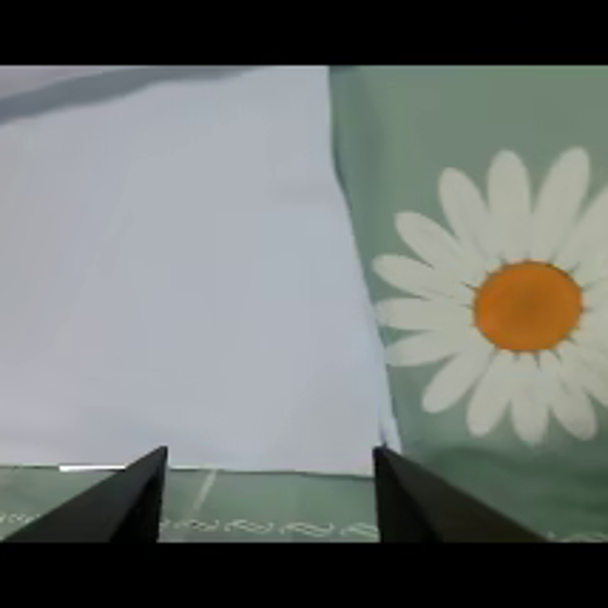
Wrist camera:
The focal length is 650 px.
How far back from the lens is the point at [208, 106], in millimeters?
263mm
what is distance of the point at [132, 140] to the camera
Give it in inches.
11.1in
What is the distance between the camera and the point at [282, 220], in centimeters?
27.0cm
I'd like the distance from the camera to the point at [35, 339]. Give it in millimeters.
348mm
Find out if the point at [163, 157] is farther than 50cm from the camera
no
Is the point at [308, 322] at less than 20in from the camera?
yes
